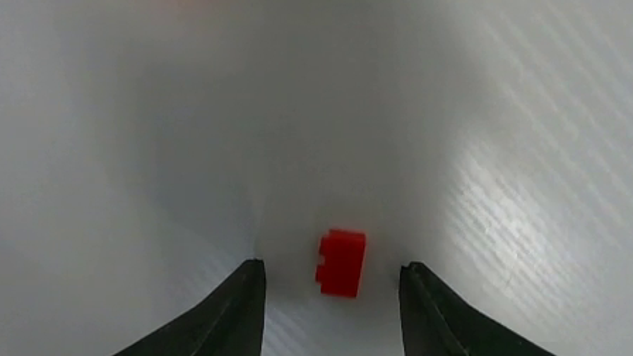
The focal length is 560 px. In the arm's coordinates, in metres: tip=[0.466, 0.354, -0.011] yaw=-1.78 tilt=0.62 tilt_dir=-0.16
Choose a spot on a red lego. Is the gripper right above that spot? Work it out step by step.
Red lego: pixel (342, 247)
Where the gripper would land: (331, 271)
Offset right in the picture ≈ 0.004 m
Offset up in the picture ≈ 0.007 m
Picture right, in the arm's axes = (cos(yaw), sin(yaw)) = (cos(-1.78), sin(-1.78)) = (-0.208, -0.978)
Picture up, in the arm's axes = (-sin(yaw), cos(yaw)) = (0.978, -0.208)
Move = offset right × picture right + offset up × picture up = 0.004 × (-0.208, -0.978) + 0.007 × (0.978, -0.208) = (0.006, -0.005) m
New position = tip + move = (0.466, 0.354) + (0.006, -0.005) = (0.472, 0.349) m
Distance to move = √(0.006² + (-0.005)²) = 0.008 m
Lined up (within 0.02 m)? 0.008 < 0.02, so yes
